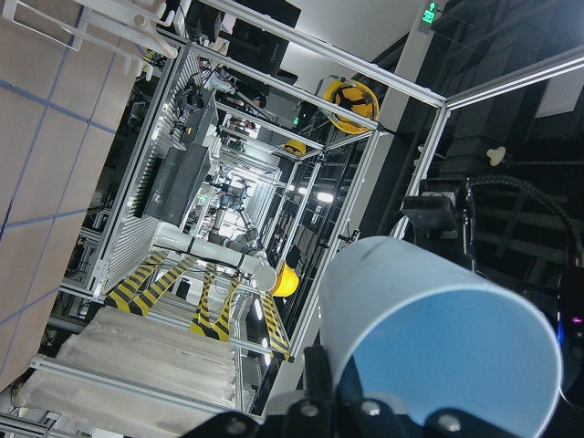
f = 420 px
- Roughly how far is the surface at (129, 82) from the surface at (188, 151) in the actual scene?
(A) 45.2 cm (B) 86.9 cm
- B
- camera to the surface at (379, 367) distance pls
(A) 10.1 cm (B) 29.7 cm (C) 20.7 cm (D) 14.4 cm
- C
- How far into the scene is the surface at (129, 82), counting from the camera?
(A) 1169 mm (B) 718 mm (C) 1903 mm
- A
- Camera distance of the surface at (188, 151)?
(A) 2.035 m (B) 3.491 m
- A
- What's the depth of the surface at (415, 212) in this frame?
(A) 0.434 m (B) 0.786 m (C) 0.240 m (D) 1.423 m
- C
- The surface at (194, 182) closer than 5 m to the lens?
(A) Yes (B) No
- A
